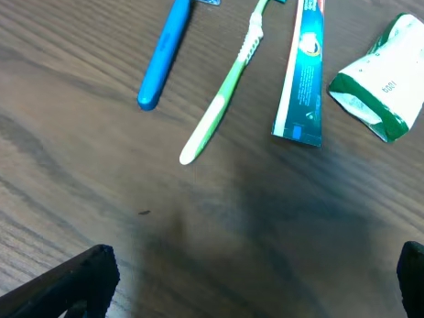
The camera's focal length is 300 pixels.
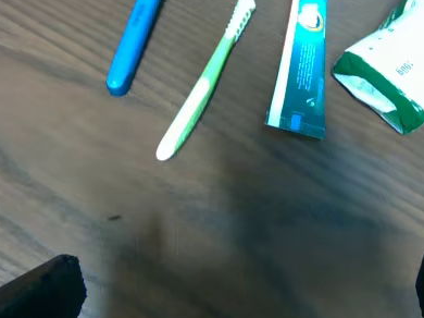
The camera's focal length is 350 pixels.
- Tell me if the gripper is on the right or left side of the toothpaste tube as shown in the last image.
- Left.
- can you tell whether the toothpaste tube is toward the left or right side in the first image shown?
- Right.
